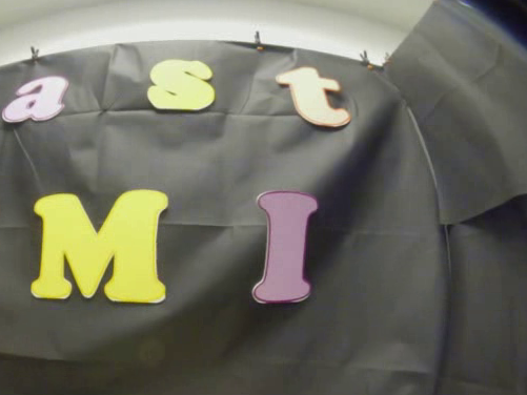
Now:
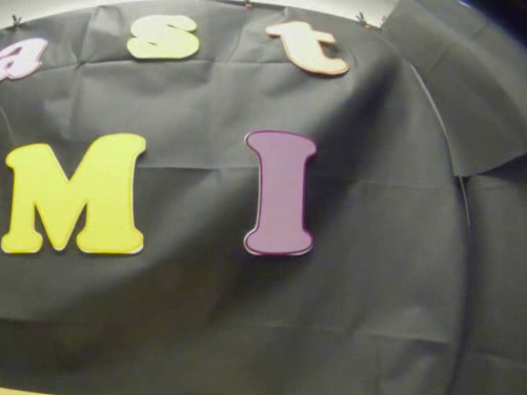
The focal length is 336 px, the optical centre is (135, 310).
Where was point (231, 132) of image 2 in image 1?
[244, 189]
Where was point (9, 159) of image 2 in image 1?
[38, 207]
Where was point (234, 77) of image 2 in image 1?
[246, 130]
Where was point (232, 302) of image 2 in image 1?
[242, 343]
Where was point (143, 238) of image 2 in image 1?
[165, 290]
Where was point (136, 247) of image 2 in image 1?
[158, 297]
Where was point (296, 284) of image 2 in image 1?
[296, 325]
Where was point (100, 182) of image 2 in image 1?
[126, 236]
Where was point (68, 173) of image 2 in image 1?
[96, 226]
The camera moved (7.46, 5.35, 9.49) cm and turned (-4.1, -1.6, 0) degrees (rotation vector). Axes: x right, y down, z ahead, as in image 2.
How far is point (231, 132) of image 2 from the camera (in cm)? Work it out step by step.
In image 1: (244, 189)
Lens distortion: too large to triangulate
Estimated depth ≈ 61.8 cm
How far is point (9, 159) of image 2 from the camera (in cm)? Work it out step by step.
In image 1: (38, 207)
Lens distortion: too large to triangulate
Estimated depth ≈ 71.2 cm
